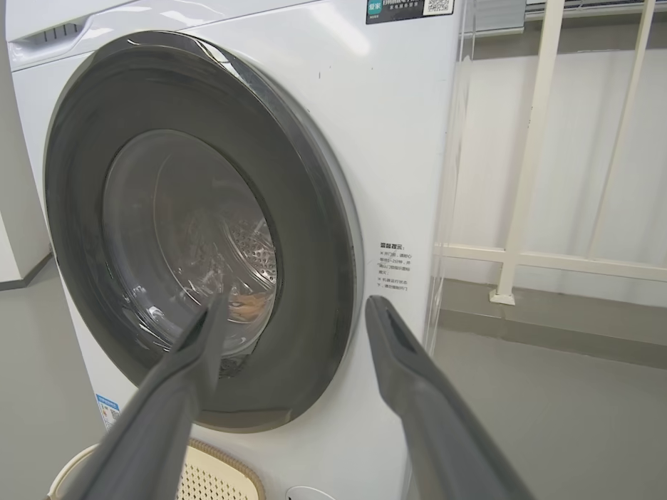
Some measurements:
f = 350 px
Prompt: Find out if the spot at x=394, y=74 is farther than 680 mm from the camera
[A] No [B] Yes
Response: [A] No

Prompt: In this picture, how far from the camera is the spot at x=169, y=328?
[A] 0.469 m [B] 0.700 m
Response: [A] 0.469 m

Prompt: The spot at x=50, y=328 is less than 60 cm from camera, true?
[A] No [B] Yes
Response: [A] No

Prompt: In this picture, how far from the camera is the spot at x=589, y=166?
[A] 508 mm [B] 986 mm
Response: [B] 986 mm

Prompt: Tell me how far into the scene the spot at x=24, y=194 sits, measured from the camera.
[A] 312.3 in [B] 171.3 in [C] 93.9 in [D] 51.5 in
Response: [D] 51.5 in

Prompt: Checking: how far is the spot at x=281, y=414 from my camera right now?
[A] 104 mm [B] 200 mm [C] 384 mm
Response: [C] 384 mm

